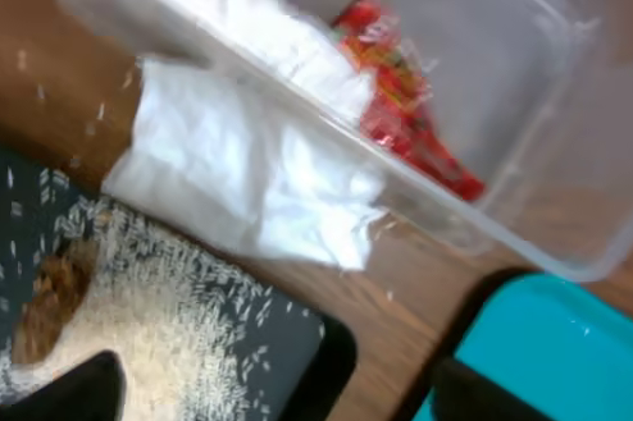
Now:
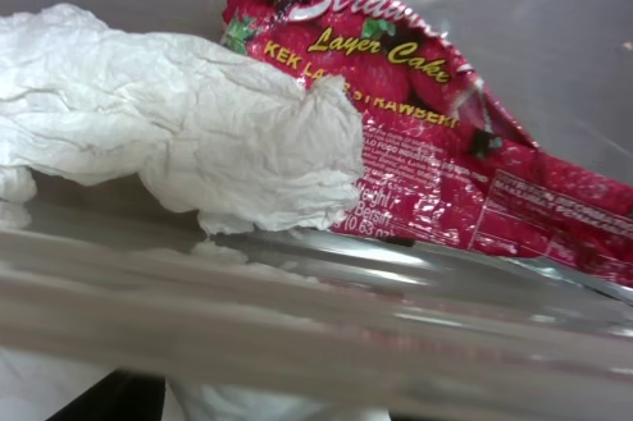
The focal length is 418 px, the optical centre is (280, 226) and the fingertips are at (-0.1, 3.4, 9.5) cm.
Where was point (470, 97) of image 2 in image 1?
[418, 104]
